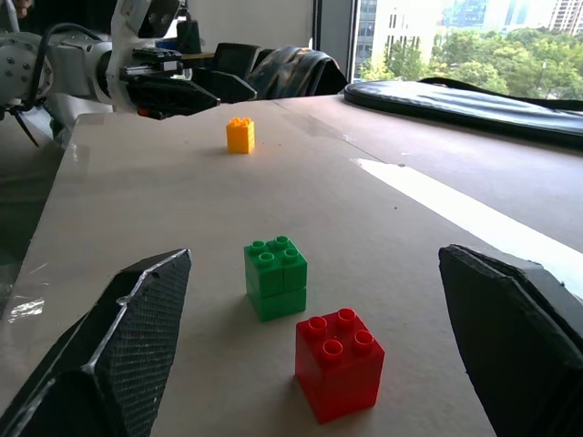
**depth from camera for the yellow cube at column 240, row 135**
18.9 in.

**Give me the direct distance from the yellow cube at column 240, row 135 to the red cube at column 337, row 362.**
14.9 in.

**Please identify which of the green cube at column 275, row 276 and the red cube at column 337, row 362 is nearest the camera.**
The red cube.

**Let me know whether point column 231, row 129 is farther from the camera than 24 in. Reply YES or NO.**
NO.

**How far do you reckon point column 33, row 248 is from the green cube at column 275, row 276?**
8.7 in.

